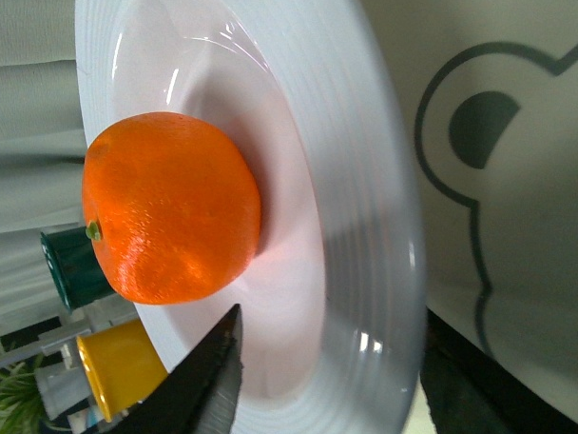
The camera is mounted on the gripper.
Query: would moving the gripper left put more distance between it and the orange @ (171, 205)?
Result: No
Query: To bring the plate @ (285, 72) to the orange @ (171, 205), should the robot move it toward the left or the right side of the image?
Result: Left
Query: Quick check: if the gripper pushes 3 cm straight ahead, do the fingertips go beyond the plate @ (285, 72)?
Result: Yes
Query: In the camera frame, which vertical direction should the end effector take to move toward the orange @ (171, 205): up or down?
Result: Up
